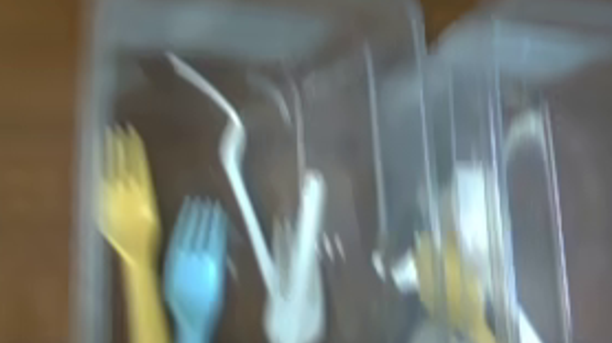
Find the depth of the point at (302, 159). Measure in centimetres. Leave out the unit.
37.1
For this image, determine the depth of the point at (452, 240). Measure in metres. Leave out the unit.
0.403
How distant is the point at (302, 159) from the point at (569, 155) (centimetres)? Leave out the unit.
17.4
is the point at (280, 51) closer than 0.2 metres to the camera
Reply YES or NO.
NO
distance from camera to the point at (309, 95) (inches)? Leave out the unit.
14.9
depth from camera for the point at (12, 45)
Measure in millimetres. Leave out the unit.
317
